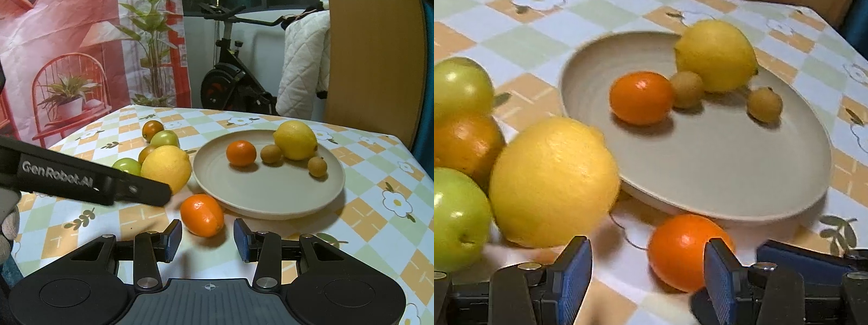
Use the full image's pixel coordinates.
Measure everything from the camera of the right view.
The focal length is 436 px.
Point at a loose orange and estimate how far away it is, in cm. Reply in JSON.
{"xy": [682, 255], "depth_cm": 18.9}
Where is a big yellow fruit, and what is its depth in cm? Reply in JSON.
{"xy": [555, 182], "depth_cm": 17.9}
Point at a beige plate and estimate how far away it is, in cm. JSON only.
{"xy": [714, 165], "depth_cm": 28.1}
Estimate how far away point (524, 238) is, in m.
0.19
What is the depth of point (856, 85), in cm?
45.3
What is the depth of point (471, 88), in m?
0.22
